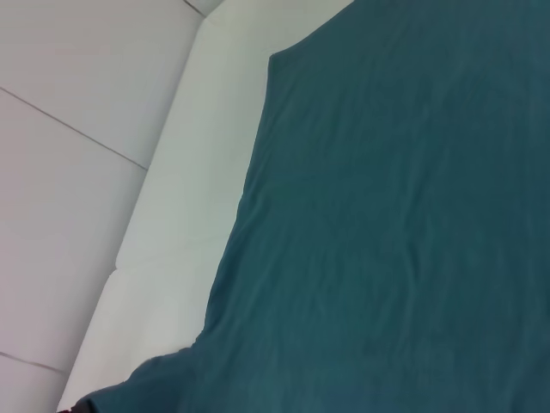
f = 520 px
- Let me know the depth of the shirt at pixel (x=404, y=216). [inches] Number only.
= 17.0
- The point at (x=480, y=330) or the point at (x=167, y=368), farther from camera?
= point at (x=167, y=368)
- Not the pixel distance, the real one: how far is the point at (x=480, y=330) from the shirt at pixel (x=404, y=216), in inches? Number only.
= 4.8
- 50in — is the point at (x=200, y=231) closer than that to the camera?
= Yes
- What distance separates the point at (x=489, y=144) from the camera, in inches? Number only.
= 15.7
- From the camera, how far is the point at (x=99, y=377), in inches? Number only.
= 29.3
